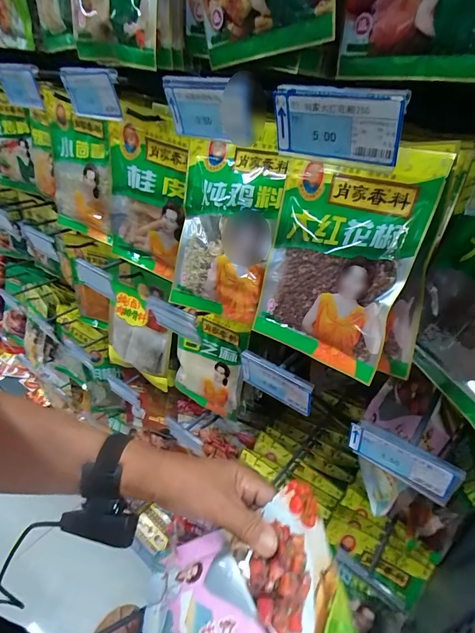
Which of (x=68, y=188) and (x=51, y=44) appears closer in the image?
(x=51, y=44)

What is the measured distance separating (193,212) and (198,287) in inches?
3.08

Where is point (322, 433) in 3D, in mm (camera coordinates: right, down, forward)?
(146, 200, 624)

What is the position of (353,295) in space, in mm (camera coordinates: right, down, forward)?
(91, -16, 286)

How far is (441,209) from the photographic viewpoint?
0.25 metres

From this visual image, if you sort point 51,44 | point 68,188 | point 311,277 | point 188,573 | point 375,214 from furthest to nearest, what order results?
point 68,188 > point 51,44 > point 188,573 > point 311,277 > point 375,214

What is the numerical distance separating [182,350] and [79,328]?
0.41 meters

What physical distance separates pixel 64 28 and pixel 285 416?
2.052 feet

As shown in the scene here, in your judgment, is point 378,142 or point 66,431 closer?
point 378,142

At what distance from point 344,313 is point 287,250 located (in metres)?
0.08

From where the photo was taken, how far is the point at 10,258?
41.31 inches

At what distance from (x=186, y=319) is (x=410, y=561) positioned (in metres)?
0.42

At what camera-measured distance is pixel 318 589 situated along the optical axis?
0.28 meters

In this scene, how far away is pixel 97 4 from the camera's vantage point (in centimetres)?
34.4

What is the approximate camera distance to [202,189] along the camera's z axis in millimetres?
366

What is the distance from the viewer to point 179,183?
43.7cm

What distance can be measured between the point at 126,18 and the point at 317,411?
0.60m

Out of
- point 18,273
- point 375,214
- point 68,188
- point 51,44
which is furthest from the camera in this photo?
point 18,273

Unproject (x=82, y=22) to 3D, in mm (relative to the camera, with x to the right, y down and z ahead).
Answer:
(-158, -300, 369)

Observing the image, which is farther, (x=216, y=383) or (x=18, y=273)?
(x=18, y=273)

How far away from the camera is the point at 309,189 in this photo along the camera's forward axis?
1.001ft

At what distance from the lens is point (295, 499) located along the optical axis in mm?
320

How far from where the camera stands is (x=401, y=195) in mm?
261
